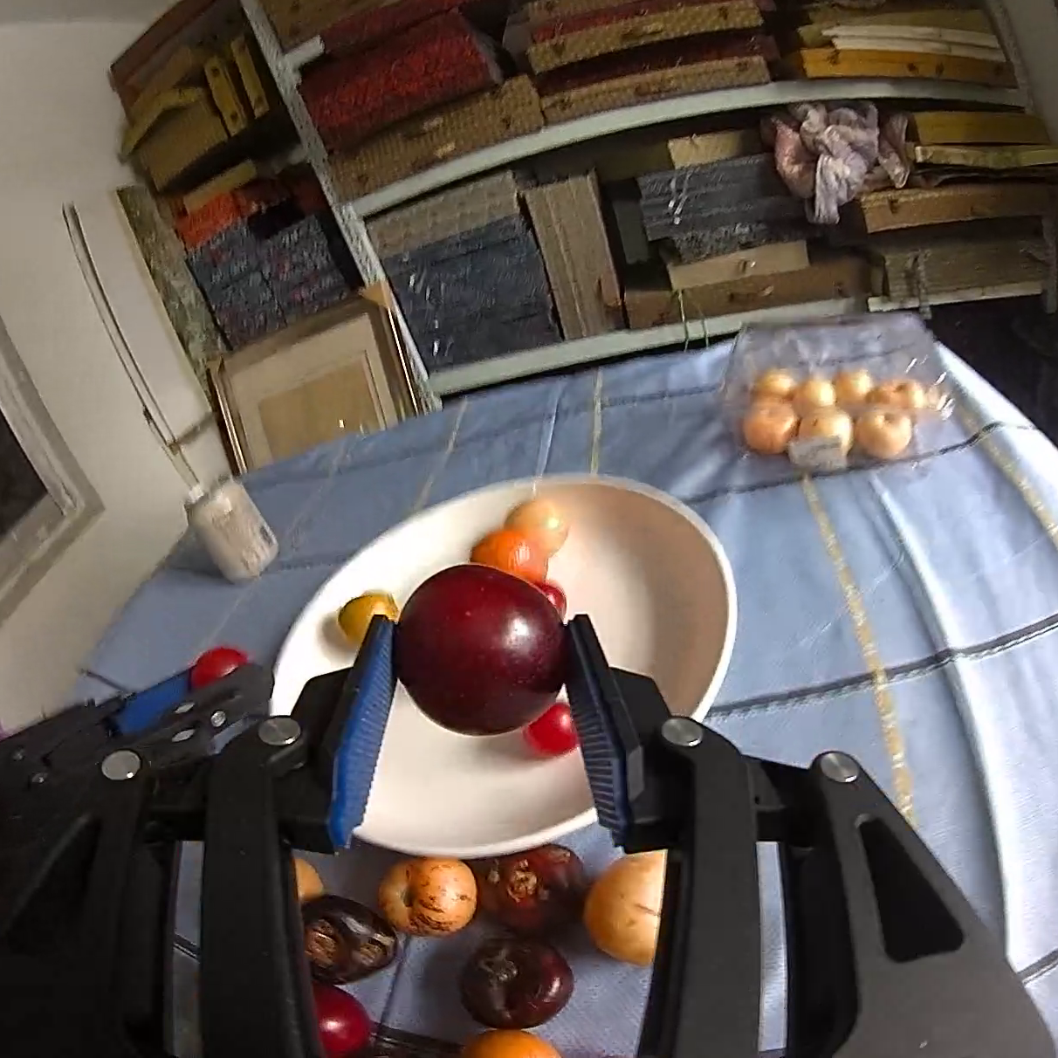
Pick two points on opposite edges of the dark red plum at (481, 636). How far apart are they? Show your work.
Real size: about 3.8 cm
Edges: (481, 566), (481, 735)
Apparent size = 735 - 566 = 169 px
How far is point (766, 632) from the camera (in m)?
0.24
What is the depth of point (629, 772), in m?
0.07
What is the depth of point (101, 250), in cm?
114.7
